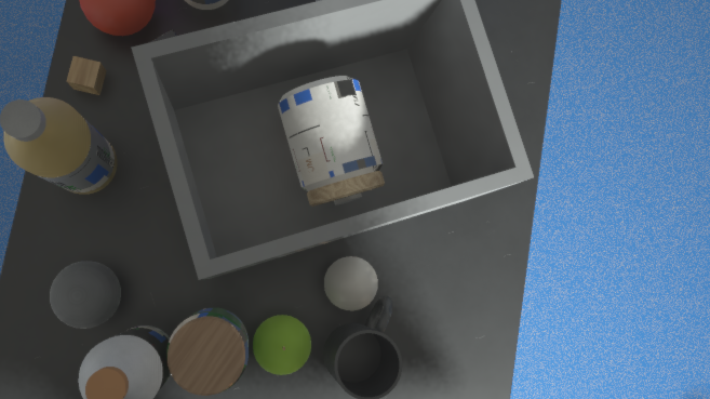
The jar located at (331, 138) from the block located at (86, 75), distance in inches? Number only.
11.0
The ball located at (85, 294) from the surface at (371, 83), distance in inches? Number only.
14.9
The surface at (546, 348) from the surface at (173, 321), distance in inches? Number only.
43.6
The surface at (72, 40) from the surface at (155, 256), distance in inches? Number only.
10.0
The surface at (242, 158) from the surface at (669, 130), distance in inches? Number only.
52.8
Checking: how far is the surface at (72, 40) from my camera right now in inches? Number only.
26.2
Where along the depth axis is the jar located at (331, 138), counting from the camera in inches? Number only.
21.9
